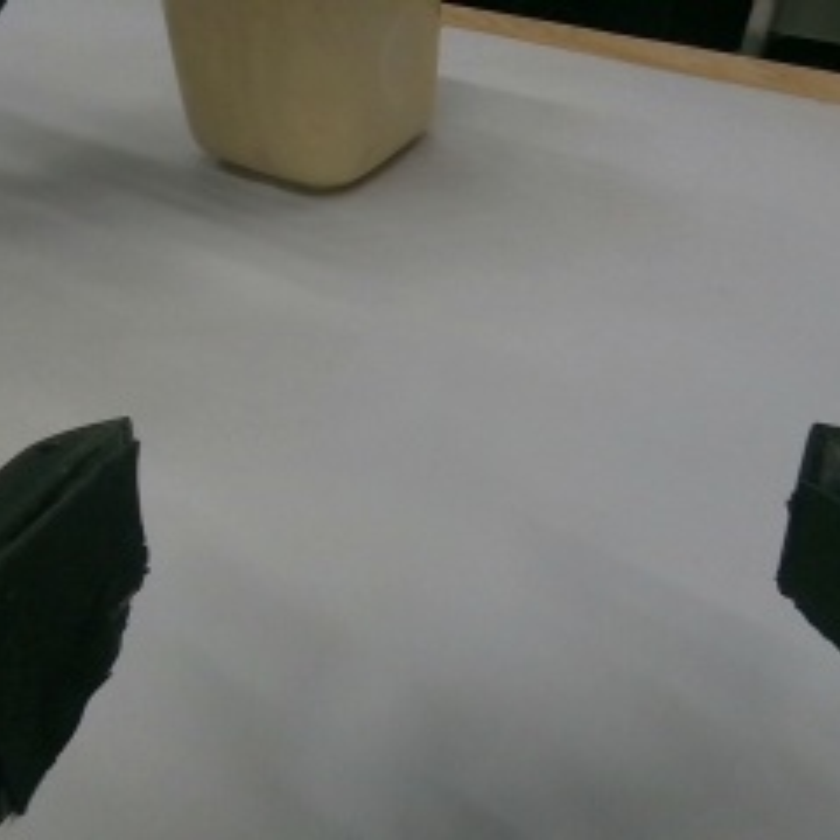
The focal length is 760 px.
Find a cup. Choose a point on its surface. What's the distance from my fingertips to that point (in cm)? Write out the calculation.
Where the fingertips would meet: at (443, 463), depth ≈ 11.2 cm
Cup: at (302, 82), depth ≈ 25.5 cm
Ahead = object depth - fingertip depth = 25.5 - 11.2 = 14.3 cm
Right of the fingertips ≈ -3.6 cm
Down from the fingertips ≈ -12.0 cm
Straight-line distance = sqrt(ahead^2 + right^2 + down^2) = sqrt(14.3^2 + (-3.6)^2 + (-12.0)^2) = 19.0 cm
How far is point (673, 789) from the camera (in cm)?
13.7
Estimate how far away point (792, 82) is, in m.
0.407
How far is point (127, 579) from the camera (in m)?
0.086
